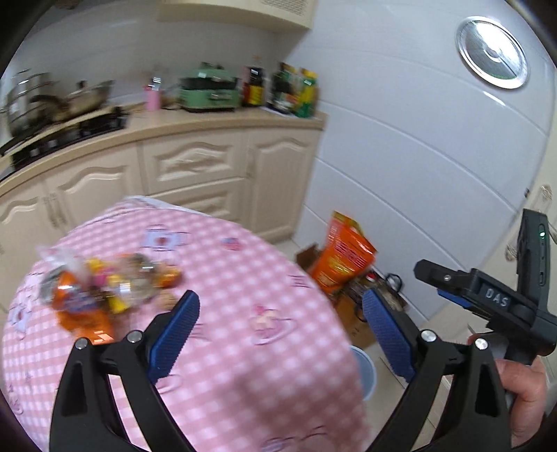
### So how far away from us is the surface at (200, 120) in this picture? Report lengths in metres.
~0.641 meters

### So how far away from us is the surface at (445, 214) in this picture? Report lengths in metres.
~0.602 meters

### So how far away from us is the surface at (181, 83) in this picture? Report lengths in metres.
~0.751 meters

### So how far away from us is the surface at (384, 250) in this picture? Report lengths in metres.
~0.875 meters

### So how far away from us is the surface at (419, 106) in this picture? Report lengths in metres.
~0.552 meters

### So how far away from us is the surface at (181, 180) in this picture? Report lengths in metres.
~0.740 meters

